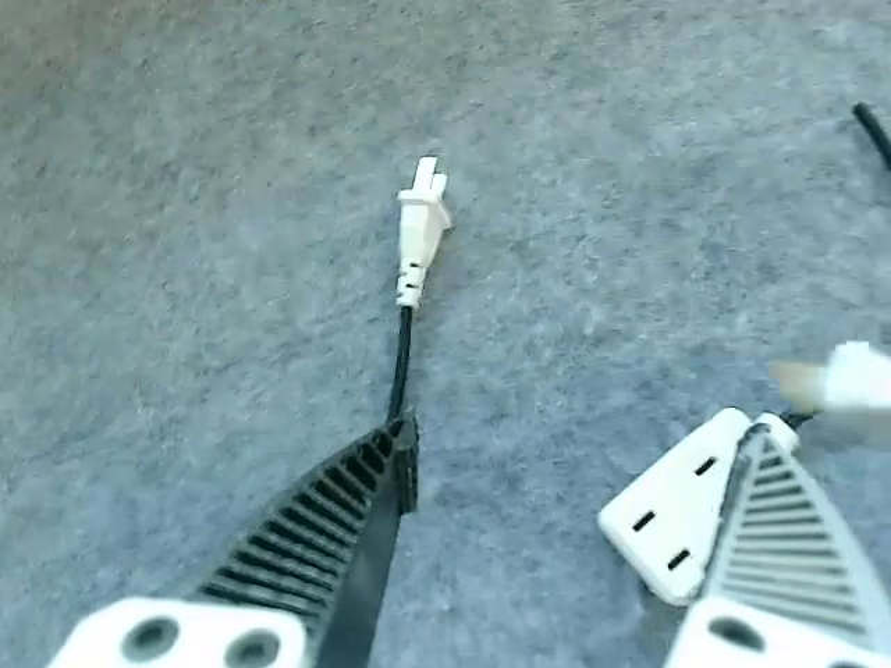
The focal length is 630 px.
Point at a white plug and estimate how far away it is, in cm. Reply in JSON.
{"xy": [425, 219], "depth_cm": 21.7}
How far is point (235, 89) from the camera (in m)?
0.281
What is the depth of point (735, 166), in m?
0.206
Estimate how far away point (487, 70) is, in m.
0.250
